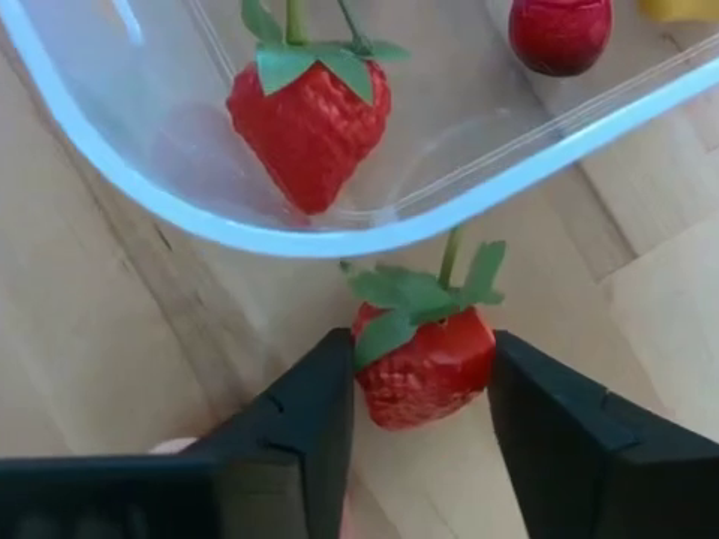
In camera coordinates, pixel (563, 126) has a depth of 0.119 m.
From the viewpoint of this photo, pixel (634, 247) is 0.121 m away.
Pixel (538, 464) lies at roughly 0.078 m from the camera.
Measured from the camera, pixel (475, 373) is 0.098 m away.
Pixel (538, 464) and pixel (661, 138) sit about 0.093 m from each other.
